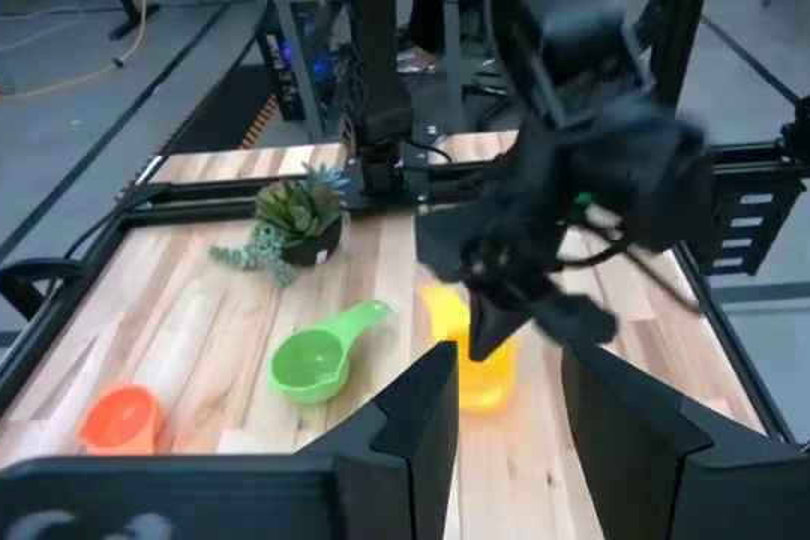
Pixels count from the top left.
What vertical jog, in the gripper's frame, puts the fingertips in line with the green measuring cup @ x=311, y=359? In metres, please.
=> down by 0.187 metres
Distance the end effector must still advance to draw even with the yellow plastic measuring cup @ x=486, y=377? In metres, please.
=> approx. 0.296 metres
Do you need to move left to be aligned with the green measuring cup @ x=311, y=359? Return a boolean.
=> true
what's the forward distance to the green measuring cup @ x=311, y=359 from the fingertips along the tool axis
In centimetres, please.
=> approx. 32.7 centimetres
